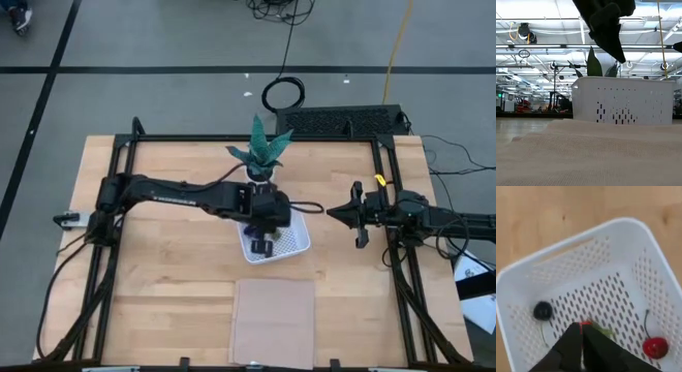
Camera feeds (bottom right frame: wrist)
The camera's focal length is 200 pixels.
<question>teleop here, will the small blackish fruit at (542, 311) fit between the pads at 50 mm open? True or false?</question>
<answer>True</answer>
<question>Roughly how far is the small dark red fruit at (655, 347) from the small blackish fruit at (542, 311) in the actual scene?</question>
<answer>132 mm</answer>
